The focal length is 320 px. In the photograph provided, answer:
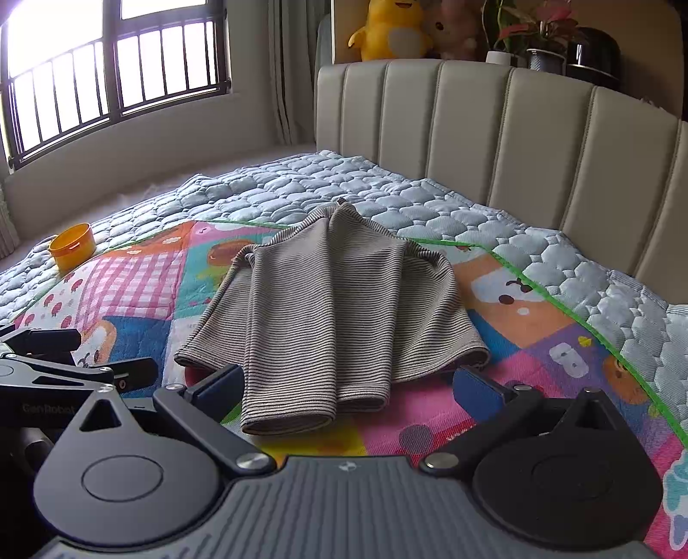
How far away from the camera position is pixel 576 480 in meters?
0.04

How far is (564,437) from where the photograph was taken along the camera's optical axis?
5.5cm

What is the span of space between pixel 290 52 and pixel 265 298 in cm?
174.5

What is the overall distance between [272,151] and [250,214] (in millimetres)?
1177

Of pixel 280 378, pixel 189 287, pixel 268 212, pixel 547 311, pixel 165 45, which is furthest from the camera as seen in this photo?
pixel 165 45

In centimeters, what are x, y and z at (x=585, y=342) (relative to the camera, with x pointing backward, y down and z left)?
(-29.1, 5.9, -27.2)

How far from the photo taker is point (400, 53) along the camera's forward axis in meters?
0.88

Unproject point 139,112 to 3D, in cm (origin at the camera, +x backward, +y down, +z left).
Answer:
(-126.3, -96.5, 112.5)

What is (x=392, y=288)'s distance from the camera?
1.295 feet

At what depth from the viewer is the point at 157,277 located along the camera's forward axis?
17.96 inches

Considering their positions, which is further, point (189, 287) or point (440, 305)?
point (189, 287)

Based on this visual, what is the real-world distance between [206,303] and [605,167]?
0.71m

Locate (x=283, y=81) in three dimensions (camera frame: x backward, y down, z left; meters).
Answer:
(-1.532, -1.208, 0.368)

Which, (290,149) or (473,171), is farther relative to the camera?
(290,149)

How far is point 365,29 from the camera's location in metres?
0.88

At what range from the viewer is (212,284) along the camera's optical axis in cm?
44.7

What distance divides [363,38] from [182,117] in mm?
1080

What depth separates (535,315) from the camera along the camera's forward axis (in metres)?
0.35

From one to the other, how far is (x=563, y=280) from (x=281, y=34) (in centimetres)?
184.2

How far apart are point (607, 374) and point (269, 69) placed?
78.29 inches

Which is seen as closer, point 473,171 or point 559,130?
point 559,130

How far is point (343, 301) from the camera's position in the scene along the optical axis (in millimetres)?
384

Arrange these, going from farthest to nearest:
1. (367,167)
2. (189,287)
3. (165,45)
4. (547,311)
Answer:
(165,45) → (367,167) → (189,287) → (547,311)
